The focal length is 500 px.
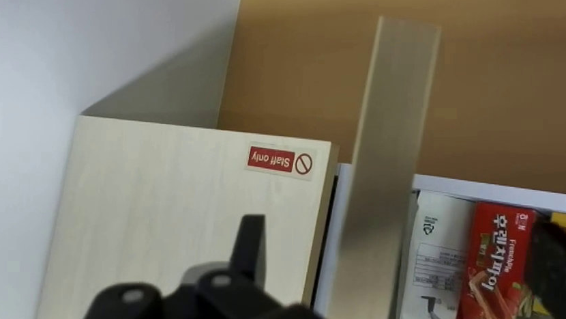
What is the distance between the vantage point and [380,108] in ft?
0.482

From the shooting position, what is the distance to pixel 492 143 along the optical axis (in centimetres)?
74.3

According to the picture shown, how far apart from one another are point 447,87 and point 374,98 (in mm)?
704

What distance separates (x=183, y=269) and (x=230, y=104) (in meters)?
0.542

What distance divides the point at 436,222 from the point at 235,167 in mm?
244

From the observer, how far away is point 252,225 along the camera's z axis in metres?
0.147

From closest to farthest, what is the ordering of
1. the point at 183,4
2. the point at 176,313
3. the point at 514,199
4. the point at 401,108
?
the point at 176,313, the point at 401,108, the point at 514,199, the point at 183,4

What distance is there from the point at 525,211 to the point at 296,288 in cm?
24.2

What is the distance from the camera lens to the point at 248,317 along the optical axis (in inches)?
3.88

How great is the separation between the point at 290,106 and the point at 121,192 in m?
0.388

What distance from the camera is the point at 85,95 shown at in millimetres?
882

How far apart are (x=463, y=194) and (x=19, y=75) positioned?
67.5cm

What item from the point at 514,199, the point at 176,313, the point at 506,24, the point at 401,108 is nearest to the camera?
the point at 176,313

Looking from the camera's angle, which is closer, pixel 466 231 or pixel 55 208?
pixel 466 231

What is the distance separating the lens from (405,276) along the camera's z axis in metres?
0.547

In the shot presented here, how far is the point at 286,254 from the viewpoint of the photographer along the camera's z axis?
21.25 inches

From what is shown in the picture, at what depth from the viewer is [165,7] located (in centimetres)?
98.8

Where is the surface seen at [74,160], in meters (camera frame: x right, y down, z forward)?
(-0.352, 0.003, 0.867)

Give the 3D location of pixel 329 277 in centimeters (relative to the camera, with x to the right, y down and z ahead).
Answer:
(5.0, 12.7, 53.2)

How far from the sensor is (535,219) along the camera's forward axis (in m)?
0.464

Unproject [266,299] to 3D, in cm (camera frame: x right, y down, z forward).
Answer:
(-0.3, 3.0, 10.7)

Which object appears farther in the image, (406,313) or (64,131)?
(64,131)
